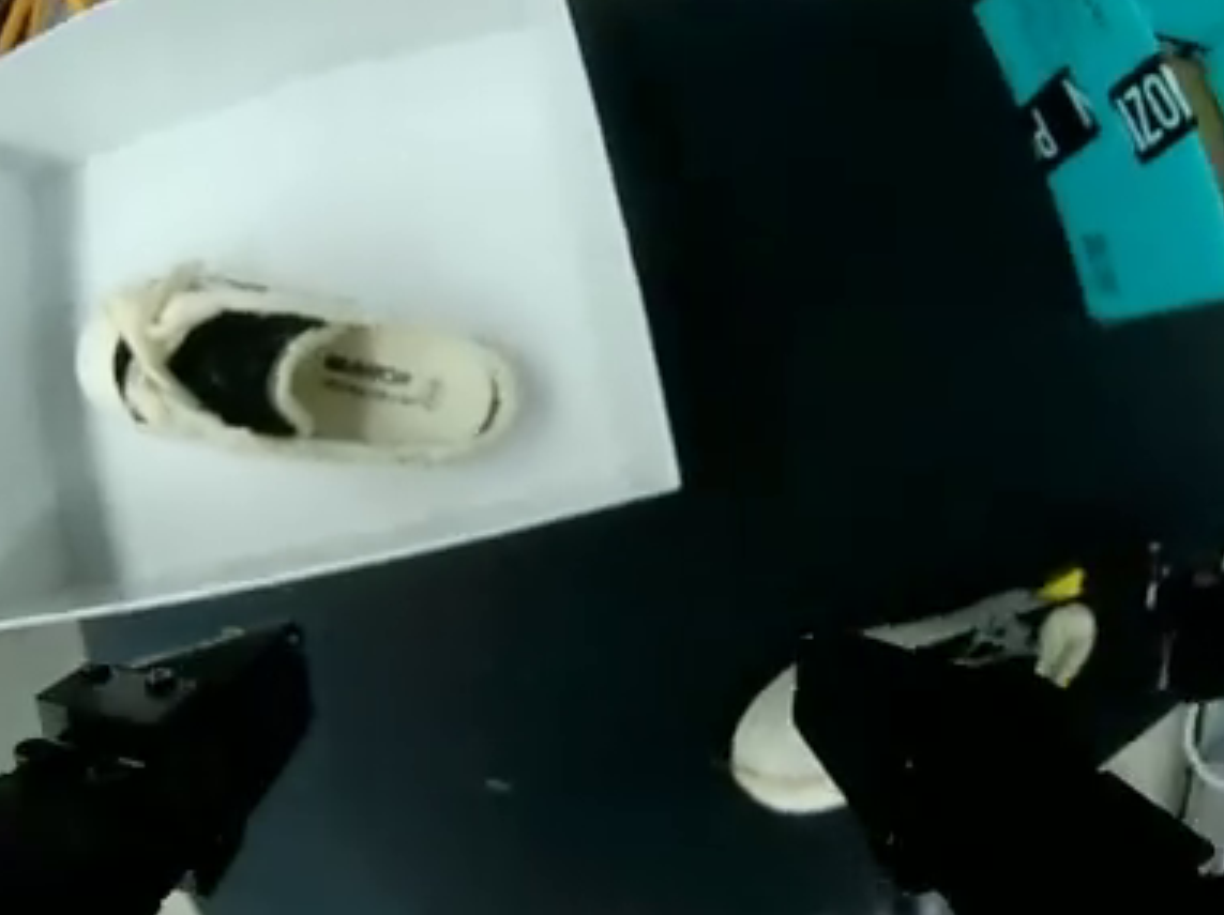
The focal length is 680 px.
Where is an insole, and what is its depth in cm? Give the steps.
Position in the image: (383, 383)
Opposite edges: (398, 329), (398, 444)
Size in pixels = 444 − 329 = 115 px
Physical size ≈ 6.1 cm
Depth = focal length × physical size / size in pixels = 680 × 6.1 / 115 = 36.1 cm
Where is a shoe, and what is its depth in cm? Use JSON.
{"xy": [226, 364], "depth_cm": 31.4}
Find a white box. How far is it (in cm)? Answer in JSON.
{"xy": [342, 107], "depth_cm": 38.2}
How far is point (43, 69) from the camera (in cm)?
27.3
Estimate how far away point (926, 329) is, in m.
0.40
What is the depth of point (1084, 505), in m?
0.41
